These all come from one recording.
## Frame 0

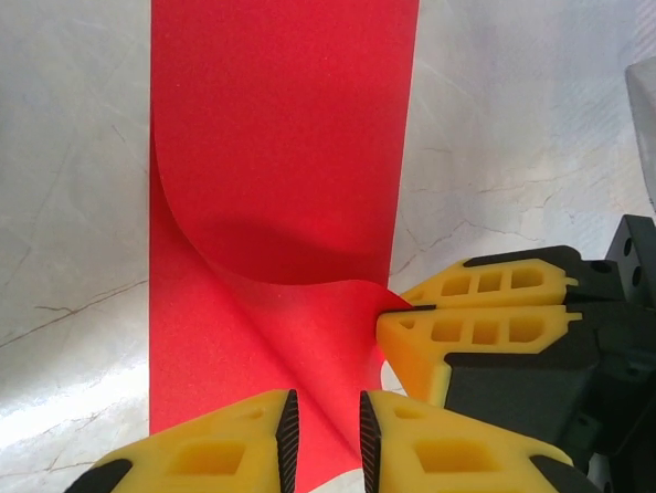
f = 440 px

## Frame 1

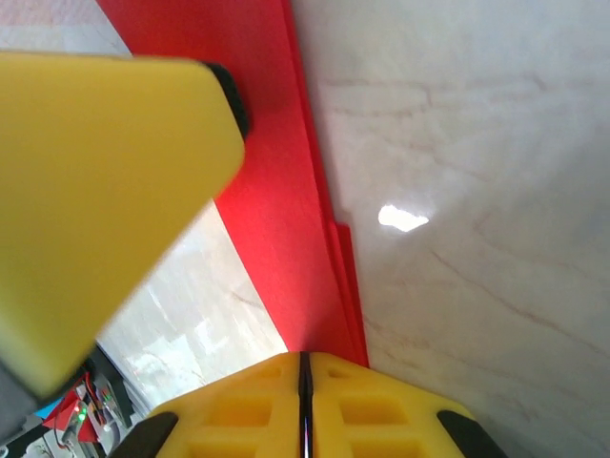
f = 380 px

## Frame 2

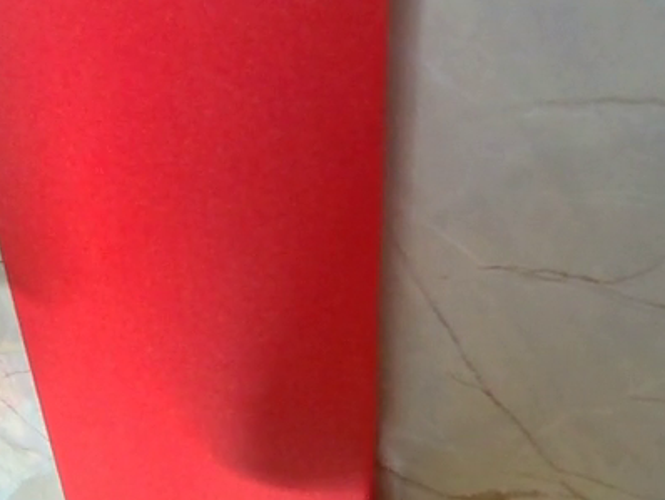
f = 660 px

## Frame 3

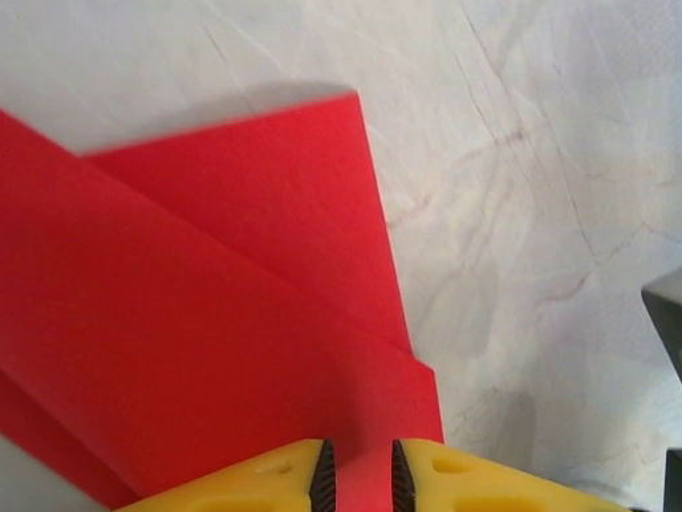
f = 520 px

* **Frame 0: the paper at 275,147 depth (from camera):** 13 centimetres.
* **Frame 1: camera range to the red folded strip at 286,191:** 7 centimetres.
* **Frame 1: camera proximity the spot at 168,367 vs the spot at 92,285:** The spot at 92,285.
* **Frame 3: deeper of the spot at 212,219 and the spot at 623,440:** The spot at 623,440.
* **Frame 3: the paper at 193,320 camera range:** 7 centimetres.
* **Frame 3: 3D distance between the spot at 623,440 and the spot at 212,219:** 18 centimetres.
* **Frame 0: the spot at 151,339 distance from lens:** 12 centimetres.
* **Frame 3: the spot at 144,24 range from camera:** 7 centimetres.
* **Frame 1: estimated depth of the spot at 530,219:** 5 centimetres.
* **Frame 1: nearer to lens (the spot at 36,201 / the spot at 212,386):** The spot at 36,201.
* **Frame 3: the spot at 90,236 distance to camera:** 7 centimetres.
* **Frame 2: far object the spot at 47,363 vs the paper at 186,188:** The spot at 47,363.
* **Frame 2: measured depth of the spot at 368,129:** 7 centimetres.
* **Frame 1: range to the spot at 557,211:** 4 centimetres.
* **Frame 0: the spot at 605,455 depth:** 13 centimetres.
